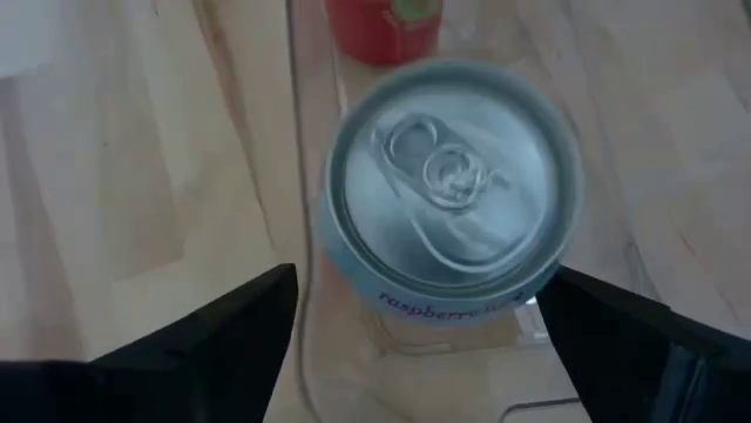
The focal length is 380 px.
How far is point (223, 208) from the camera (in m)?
0.209
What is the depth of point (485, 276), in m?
0.080
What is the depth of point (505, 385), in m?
0.184
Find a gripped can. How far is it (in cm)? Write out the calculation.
Position in the image: (452, 195)
Endpoints: (431, 322), (473, 63)
Size in pixels = sqrt((473 - 431)^2 + (322 - 63)^2) = 262 px
True size ≈ 5.9 cm
Distance = focal length * true size / size in pixels = 380 * 5.9 / 262 = 8.6 cm
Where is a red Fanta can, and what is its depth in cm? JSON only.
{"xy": [384, 29], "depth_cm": 18.5}
